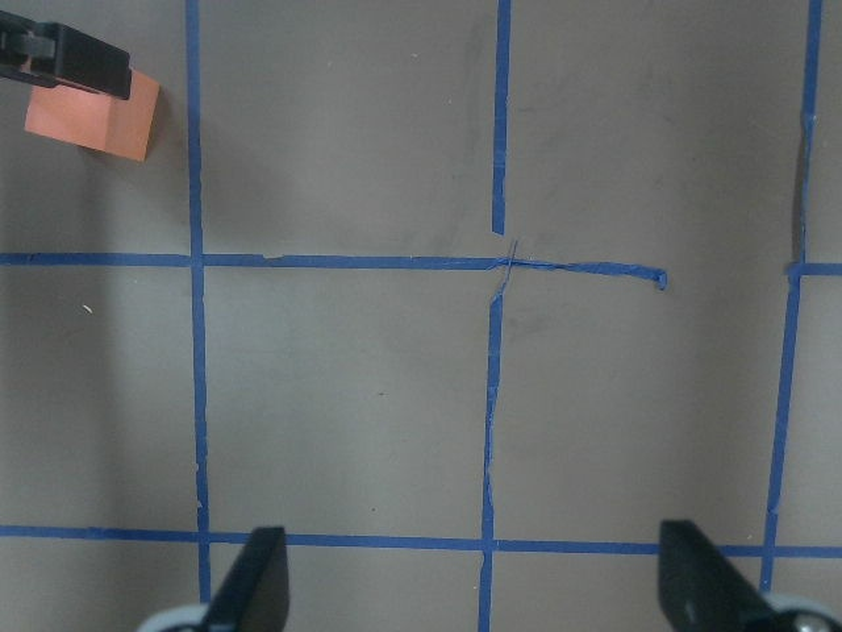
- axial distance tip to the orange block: 28.2 cm.
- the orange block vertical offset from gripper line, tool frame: Up: 16.7 cm.
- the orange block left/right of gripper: Left.
